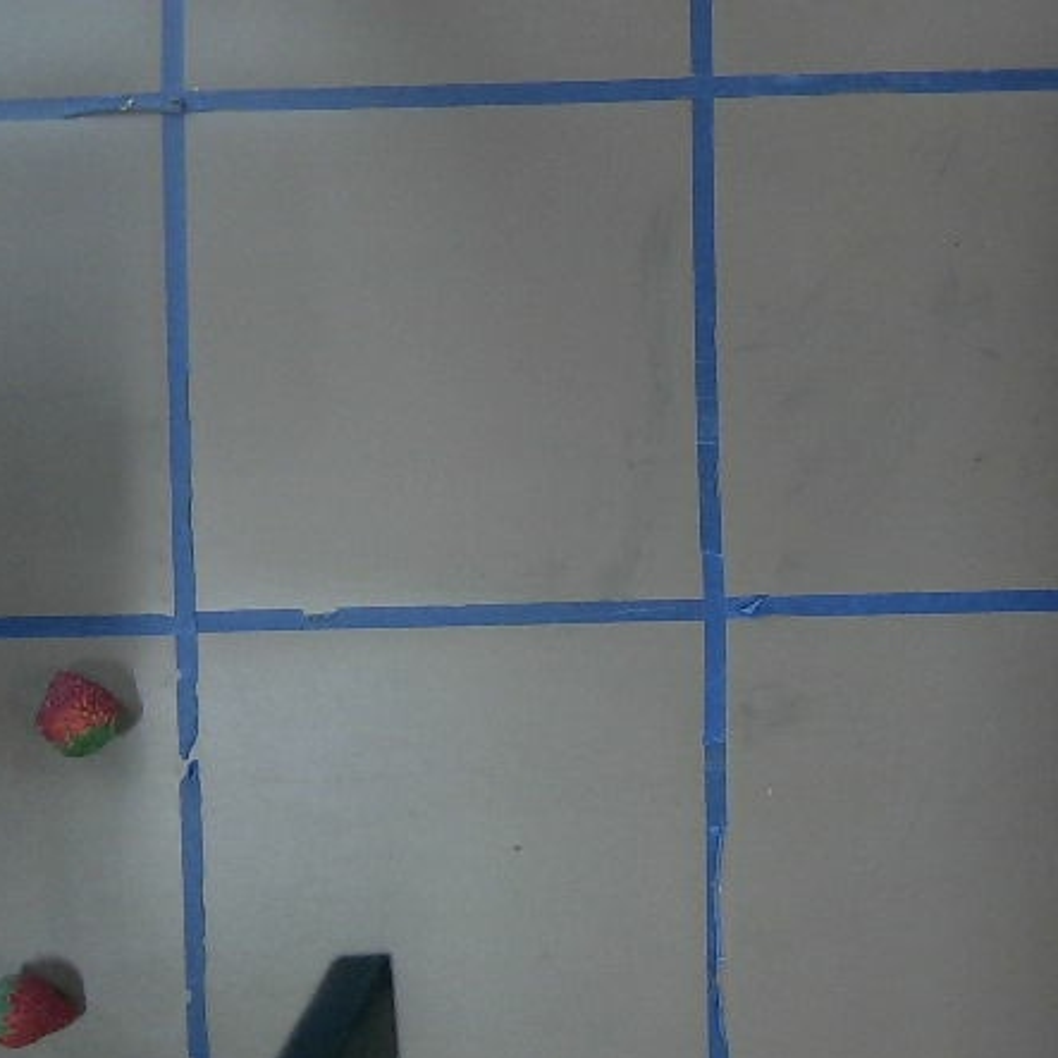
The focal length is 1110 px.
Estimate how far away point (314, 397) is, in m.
0.507
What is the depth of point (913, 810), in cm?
51.2
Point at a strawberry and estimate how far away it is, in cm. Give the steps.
Pixel: (77, 715)
Endpoints: (44, 700), (113, 734)
Size in the image = sqrt((113 - 44)^2 + (734 - 700)^2) = 77 px
Real size: about 3.2 cm
Depth = focal length * real size / size in the image = 1110 * 3.2 / 77 = 46.1 cm
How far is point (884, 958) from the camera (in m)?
0.514
